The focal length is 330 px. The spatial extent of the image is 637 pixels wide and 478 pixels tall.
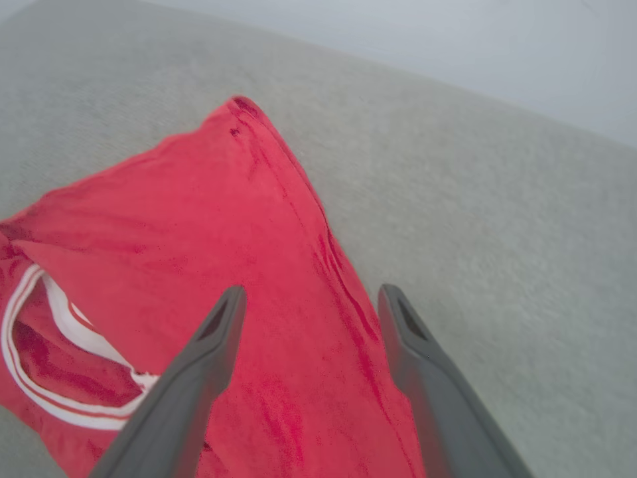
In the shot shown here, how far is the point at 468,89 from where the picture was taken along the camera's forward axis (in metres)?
0.29

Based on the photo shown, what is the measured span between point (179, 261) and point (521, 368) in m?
0.23

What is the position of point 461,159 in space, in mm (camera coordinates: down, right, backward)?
(-61, 108, -253)

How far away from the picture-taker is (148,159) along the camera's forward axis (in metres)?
0.27

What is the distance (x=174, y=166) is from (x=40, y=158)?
0.14 meters

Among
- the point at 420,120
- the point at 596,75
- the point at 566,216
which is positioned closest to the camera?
the point at 566,216

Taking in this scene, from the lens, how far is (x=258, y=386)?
0.20 metres

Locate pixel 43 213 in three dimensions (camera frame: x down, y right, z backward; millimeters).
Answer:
(-21, -222, -252)

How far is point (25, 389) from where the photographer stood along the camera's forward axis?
0.630 ft

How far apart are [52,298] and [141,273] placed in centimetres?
5.9

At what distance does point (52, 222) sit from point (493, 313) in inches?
12.80

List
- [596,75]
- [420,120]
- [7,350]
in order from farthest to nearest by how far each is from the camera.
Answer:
[596,75], [420,120], [7,350]

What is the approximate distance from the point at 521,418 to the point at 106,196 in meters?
0.32

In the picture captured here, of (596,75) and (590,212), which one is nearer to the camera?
(590,212)

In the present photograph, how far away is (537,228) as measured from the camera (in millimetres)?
228

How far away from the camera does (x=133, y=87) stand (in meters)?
0.31

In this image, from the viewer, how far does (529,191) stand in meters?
0.24

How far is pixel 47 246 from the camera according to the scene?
22.8 cm

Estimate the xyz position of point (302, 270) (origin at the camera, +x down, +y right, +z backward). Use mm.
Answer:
(22, -11, -226)

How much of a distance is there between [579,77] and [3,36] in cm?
69.4

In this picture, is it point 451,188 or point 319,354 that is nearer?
point 319,354

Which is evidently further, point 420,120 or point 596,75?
point 596,75

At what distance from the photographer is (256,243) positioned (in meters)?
0.24
